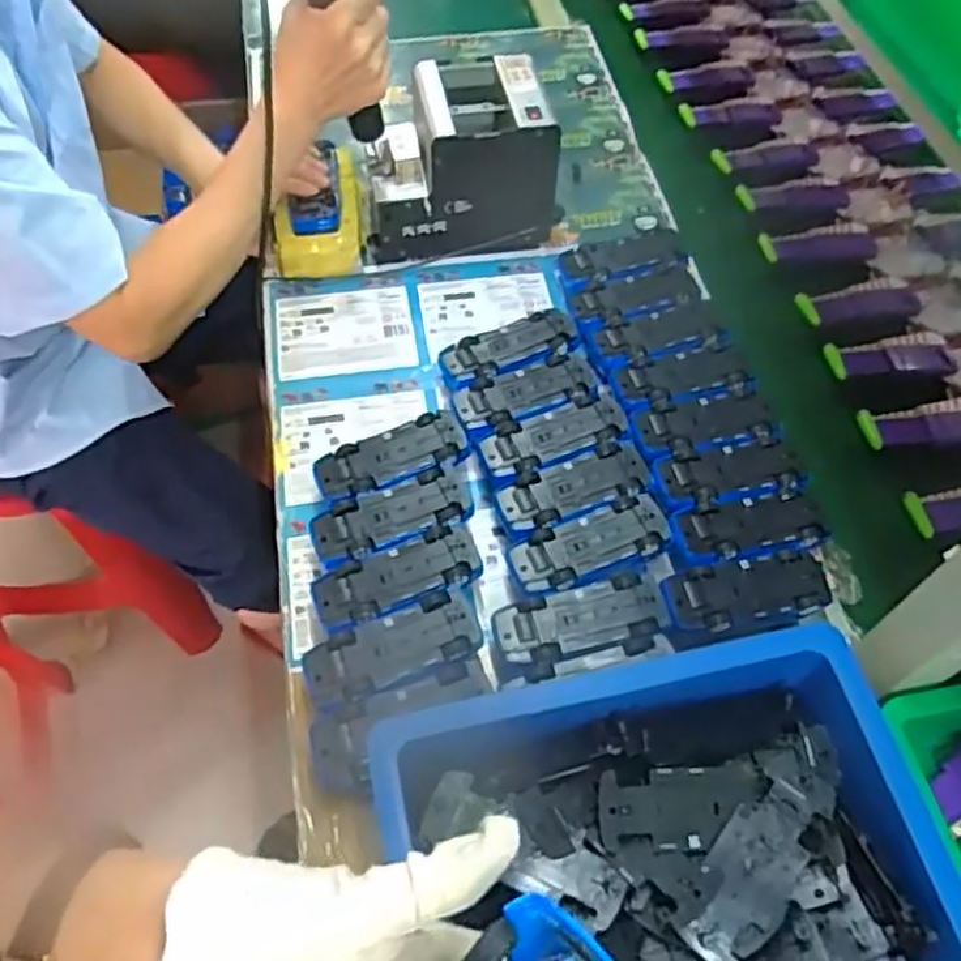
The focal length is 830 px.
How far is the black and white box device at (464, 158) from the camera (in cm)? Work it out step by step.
Edge pixels: (464, 60), (464, 253)
Real size ≈ 19.8 cm
Size in the image = 253 - 60 = 193 px
Distance from the camera = focal length × real size / size in the image = 830 × 19.8 / 193 = 85.2 cm
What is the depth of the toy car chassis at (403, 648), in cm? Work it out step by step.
Edge pixels: (305, 681), (476, 620)
Real size ≈ 13.6 cm
Size in the image = √((476 - 305)² + (681 - 620)²) = 182 px
Distance from the camera = focal length × real size / size in the image = 830 × 13.6 / 182 = 62.0 cm
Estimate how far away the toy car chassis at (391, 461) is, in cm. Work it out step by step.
Edge pixels: (316, 483), (463, 431)
Real size ≈ 13.4 cm
Size in the image = √((463 - 316)² + (483 - 431)²) = 156 px
Distance from the camera = focal length × real size / size in the image = 830 × 13.4 / 156 = 71.3 cm
